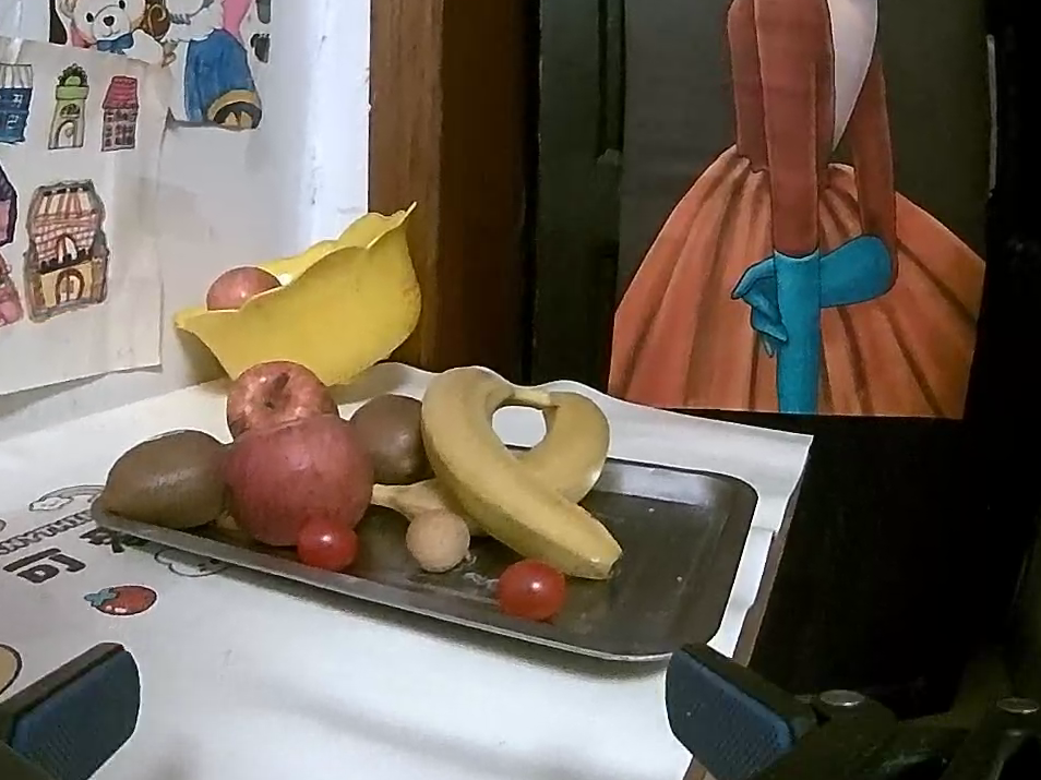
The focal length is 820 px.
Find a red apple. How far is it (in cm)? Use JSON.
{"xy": [274, 394], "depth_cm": 46.2}
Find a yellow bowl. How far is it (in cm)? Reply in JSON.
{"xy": [347, 304], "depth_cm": 58.5}
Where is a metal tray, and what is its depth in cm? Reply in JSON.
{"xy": [680, 527], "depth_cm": 38.8}
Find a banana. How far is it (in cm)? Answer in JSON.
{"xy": [492, 482], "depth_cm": 34.7}
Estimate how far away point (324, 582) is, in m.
0.313
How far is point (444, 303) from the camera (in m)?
0.804
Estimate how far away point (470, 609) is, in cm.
29.4
